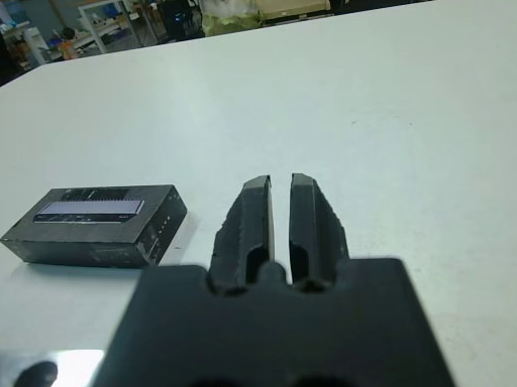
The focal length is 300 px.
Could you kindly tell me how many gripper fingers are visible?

Two

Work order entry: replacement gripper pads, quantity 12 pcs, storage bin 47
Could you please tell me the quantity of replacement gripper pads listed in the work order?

12 pcs

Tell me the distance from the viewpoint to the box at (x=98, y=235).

18.9 cm

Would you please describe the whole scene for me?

A black two-fingered gripper reaches over a broad, pale tabletop. A dark, box-shaped item with a light strip on top rests to the left. Behind the table, a cluttered area with assorted items can be seen.

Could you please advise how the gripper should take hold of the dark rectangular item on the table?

Gently, across its narrower sides

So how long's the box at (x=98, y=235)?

12.4 cm

